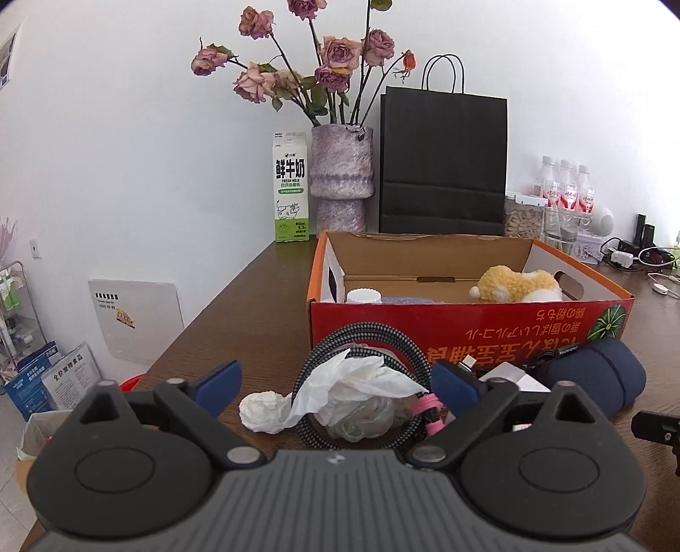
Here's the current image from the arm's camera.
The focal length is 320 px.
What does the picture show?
A robot gripper faces a dark tabletop cluttered with a red cardboard box, crumpled tissue, a coiled hose, a milk carton, a black paper bag and a vase of flowers.
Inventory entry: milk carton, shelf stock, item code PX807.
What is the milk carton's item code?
The milk carton's item code is PX807.
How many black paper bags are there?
There is one black paper bag.
Could you estimate how far the table located at 238,306 is from the camera? (in cm)
38.1 centimetres.
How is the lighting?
Bright and fairly even.
